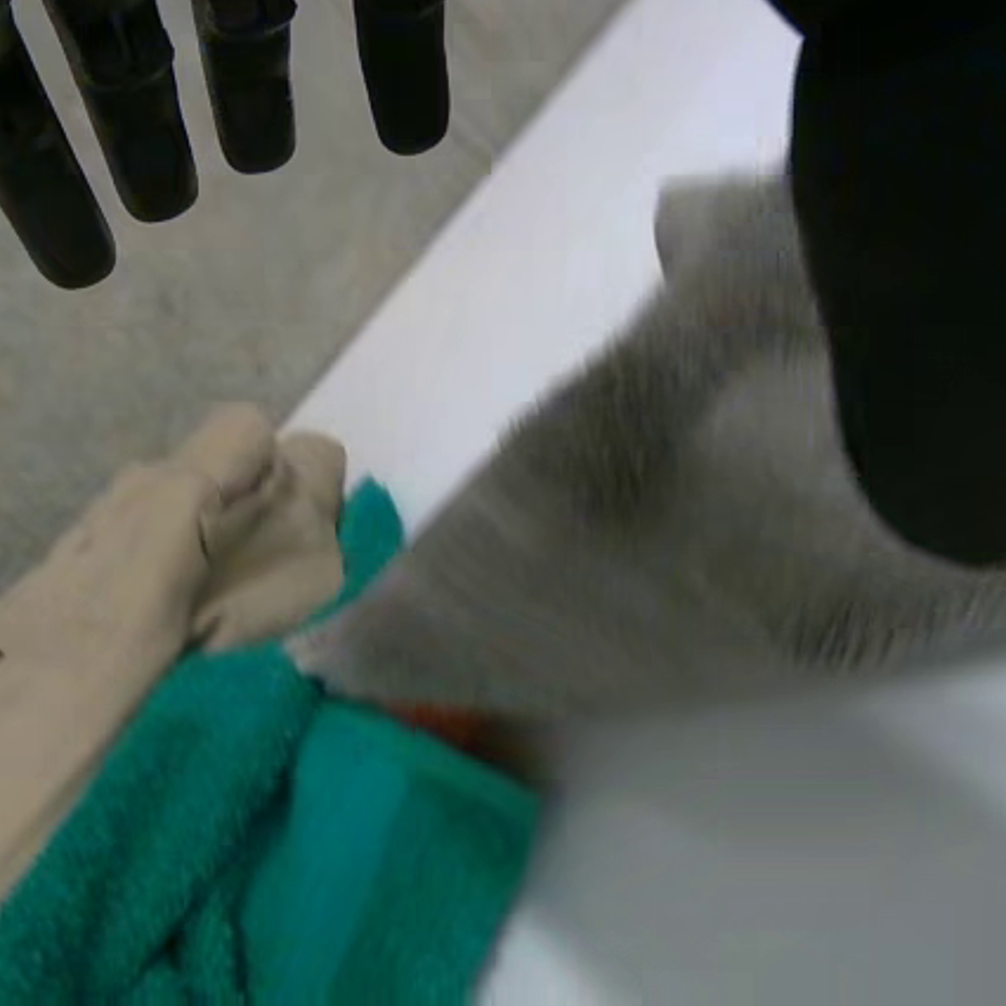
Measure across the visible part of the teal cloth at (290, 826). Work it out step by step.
Actual span ~ 10.3 cm
Edges: (60, 826), (532, 826)
Span in the image = 532 - 60 = 472 px
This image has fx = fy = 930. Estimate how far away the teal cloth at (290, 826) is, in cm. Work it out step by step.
Distance from the camera = focal length * actual span / span in the image = 930 * 10.3 / 472 = 20.3 cm
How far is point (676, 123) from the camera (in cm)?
41.6
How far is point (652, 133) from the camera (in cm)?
42.9
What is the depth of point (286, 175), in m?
0.538
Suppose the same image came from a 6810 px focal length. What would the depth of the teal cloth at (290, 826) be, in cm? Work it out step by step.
Distance from the camera = focal length * actual span / span in the image = 6810 * 10.3 / 472 = 148.6 cm
